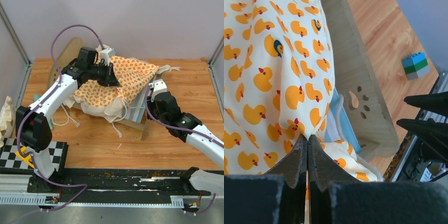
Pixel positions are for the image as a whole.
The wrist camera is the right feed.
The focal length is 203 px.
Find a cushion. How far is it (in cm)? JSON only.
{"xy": [224, 79], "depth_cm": 17.8}
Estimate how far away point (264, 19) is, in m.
0.163
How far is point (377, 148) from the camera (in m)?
0.326
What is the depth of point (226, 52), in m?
0.184
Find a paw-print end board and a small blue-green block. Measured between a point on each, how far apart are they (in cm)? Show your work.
Paw-print end board: pixel (362, 100), depth: about 32.1 cm
Small blue-green block: pixel (415, 65), depth: about 54.0 cm
Gap in the image plane: about 22.7 cm
Depth gap = 54.0 - 32.1 = 21.9 cm
Total distance = sqrt(gap in the image plane^2 + depth gap^2) = sqrt(22.7^2 + 21.9^2) = 31.5 cm
